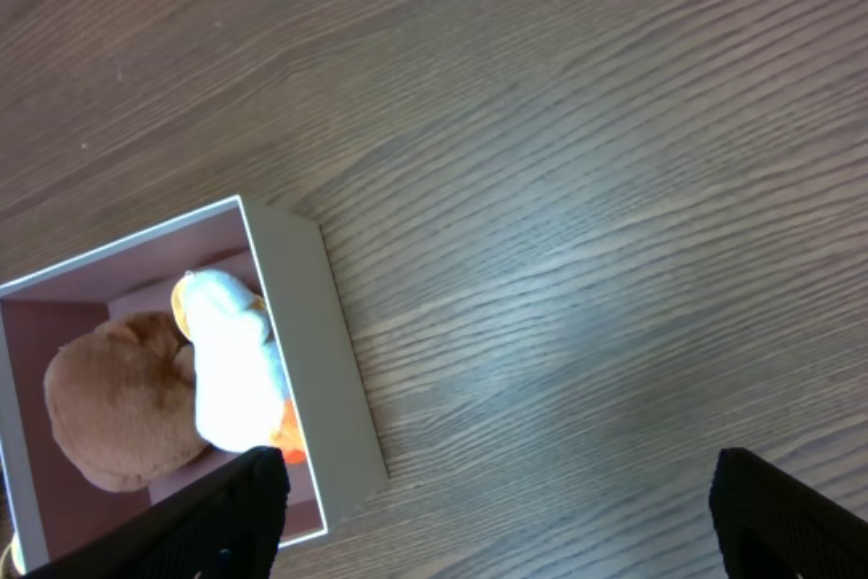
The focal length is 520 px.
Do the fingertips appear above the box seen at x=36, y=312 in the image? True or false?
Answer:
False.
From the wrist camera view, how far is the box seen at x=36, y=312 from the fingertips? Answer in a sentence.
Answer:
The gap from the gripper tips to the box is around 40 centimetres.
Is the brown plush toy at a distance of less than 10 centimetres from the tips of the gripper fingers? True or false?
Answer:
false
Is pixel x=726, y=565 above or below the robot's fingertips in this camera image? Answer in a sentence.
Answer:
In the camera image, pixel x=726, y=565 is below the robot's fingertips.
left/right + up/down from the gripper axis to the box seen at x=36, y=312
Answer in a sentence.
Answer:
To center the box seen at x=36, y=312 on the tool axis, the gripper moves 31 centimetres left and 9 centimetres down.
